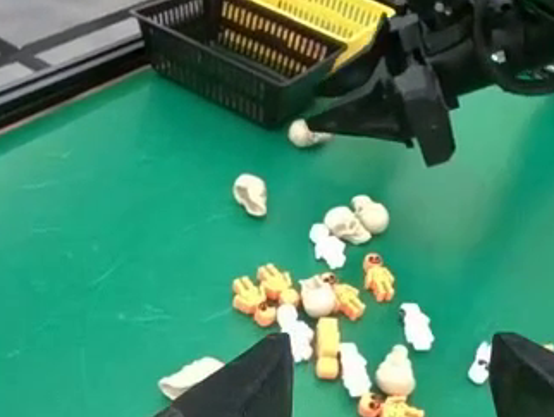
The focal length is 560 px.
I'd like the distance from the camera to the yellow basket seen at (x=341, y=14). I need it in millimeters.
575 mm
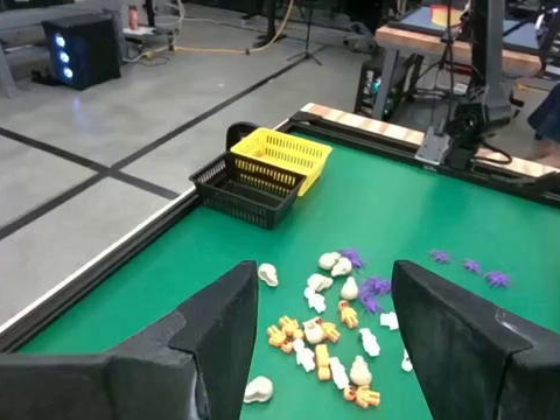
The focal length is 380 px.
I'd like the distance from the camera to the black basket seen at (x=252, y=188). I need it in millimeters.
636 mm
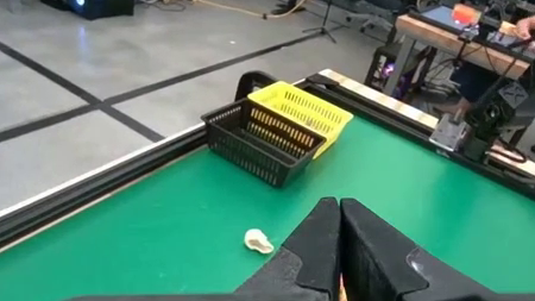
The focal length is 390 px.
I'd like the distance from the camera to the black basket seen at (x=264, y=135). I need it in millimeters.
617 mm
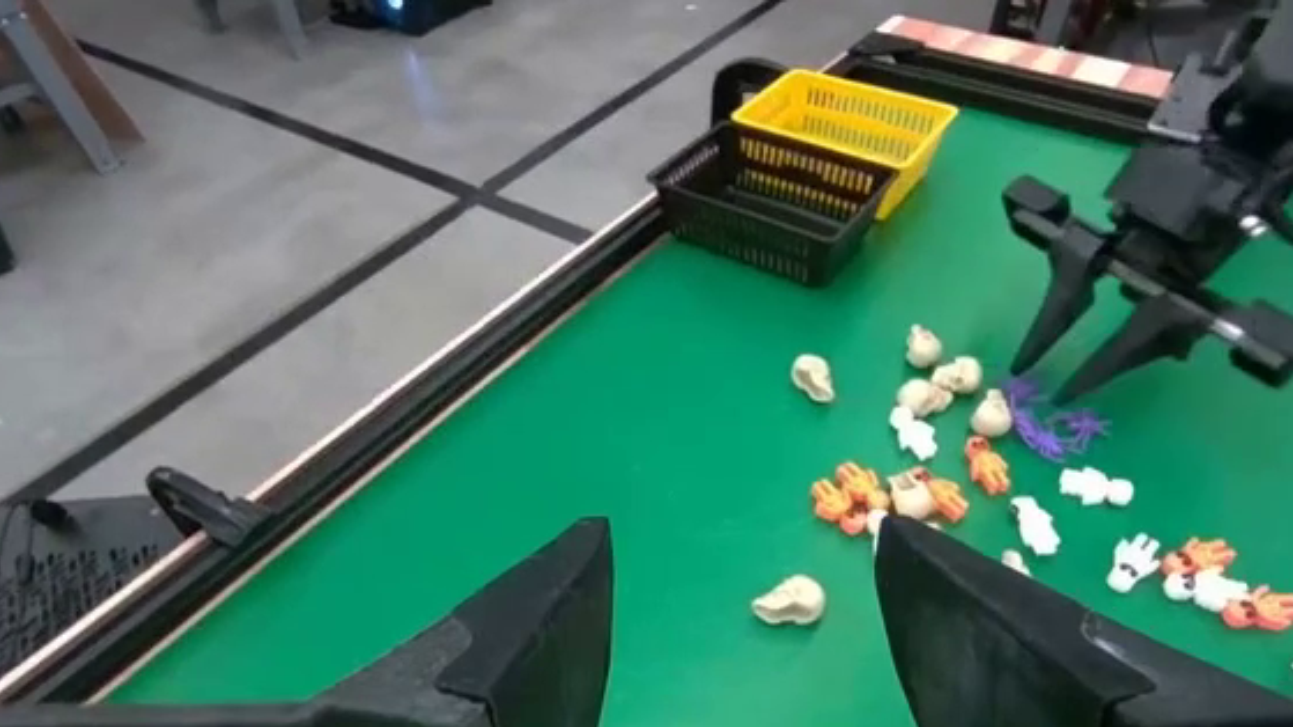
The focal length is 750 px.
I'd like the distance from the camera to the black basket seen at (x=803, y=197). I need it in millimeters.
580 mm
